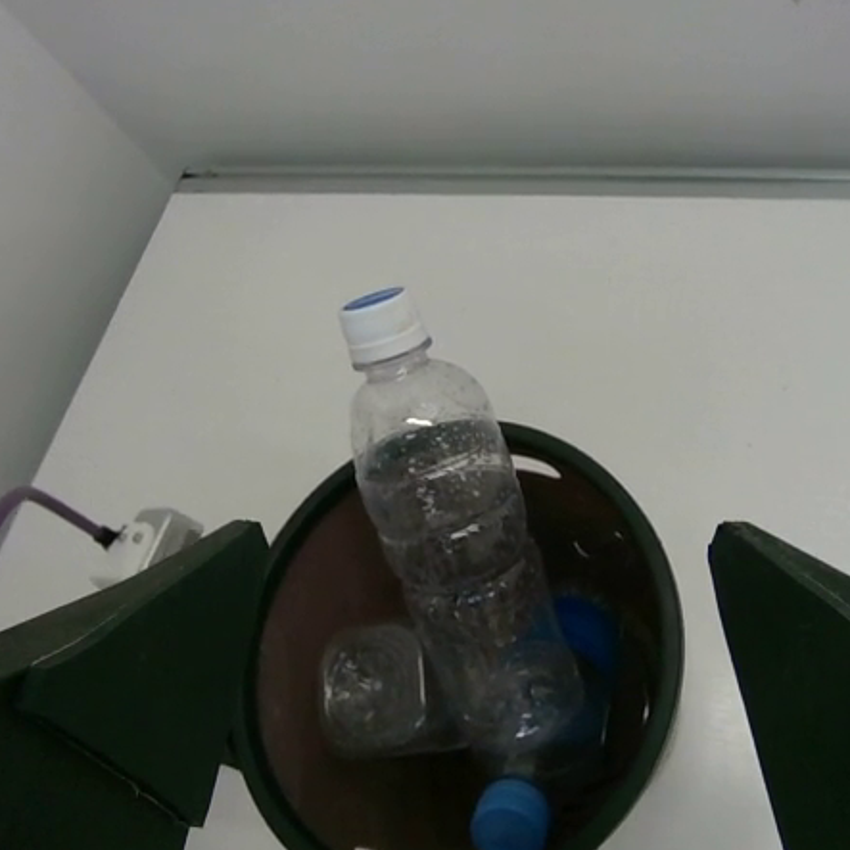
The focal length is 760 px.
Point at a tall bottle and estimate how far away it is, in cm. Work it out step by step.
Pixel: (438, 538)
Edges: (382, 547), (520, 495)
Size in pixels = √((520 − 382)² + (547 − 495)²) = 147 px
True size ≈ 6.1 cm
Depth = focal length × true size ÷ size in pixels = 760 × 6.1 ÷ 147 = 31.5 cm
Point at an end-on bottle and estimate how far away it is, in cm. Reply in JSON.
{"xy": [375, 687], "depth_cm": 35.7}
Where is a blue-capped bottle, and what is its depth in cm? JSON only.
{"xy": [509, 820], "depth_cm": 30.7}
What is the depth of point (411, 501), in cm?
29.4
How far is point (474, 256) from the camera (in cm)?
70.2
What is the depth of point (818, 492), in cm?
52.8
